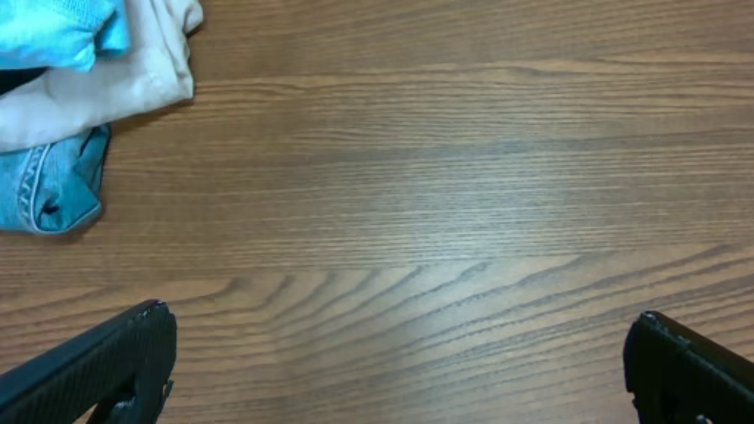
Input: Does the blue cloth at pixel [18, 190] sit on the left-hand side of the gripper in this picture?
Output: Yep.
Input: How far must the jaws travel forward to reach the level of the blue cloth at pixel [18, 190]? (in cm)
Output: 20.5 centimeters.
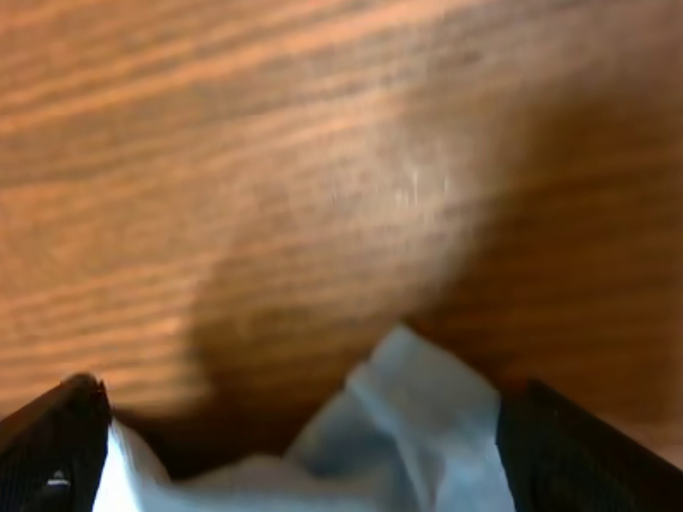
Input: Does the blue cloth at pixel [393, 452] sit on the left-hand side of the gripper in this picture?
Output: Nope.
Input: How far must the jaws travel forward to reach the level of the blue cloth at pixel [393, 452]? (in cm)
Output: 0.7 centimeters.
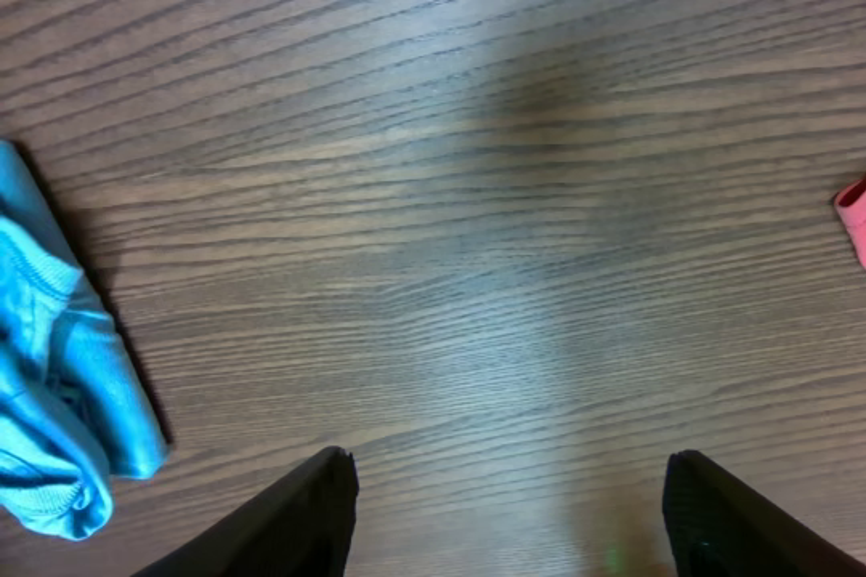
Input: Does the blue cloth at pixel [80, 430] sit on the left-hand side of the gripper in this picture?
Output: Yep.
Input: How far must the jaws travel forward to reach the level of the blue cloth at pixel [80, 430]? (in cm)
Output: 13.8 centimeters.
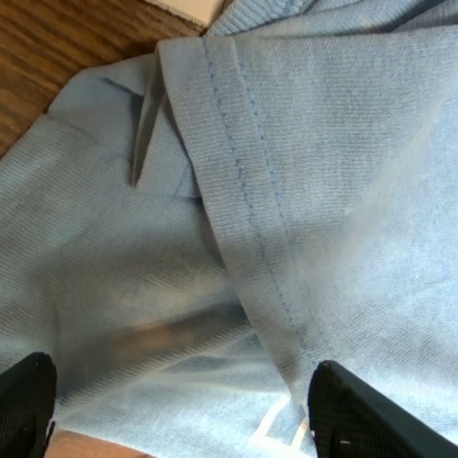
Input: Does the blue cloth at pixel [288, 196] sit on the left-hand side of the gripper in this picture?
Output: Nope.
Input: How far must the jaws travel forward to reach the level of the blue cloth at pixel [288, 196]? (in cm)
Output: 1.2 centimeters.
